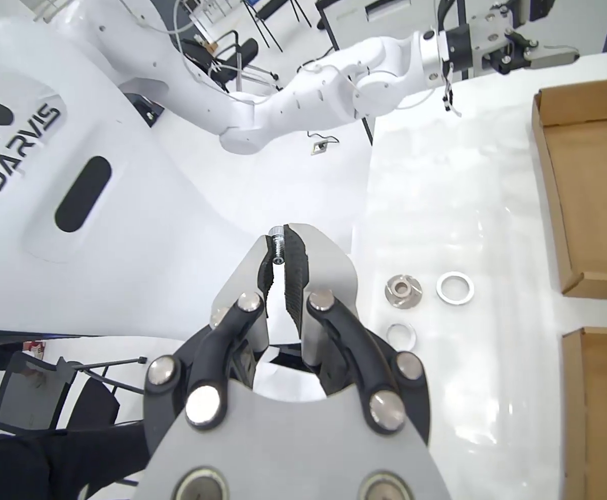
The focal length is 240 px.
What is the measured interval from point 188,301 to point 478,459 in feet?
1.341

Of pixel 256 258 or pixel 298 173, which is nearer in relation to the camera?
pixel 256 258

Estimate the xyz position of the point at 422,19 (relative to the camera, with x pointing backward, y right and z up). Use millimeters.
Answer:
(-589, 313, 604)

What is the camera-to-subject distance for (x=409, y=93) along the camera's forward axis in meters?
0.345

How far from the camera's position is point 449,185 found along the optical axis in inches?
17.42

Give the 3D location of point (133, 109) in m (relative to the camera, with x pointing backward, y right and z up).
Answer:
(-0.231, -0.174, 0.142)

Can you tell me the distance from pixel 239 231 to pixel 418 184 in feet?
1.156

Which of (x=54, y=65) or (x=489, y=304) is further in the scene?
(x=489, y=304)

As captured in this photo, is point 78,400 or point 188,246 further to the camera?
point 78,400

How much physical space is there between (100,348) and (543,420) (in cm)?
277.8

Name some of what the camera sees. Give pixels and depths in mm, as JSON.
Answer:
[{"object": "small threaded bolt", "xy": [275, 243], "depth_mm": 127}]

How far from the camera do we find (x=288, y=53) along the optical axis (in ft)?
8.342

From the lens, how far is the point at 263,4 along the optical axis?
92.94 inches

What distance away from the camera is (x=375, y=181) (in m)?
0.527

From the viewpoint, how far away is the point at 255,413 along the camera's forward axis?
58 mm

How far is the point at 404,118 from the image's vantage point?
560 millimetres

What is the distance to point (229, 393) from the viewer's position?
0.200 feet

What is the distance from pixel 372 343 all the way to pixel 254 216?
73.30 inches
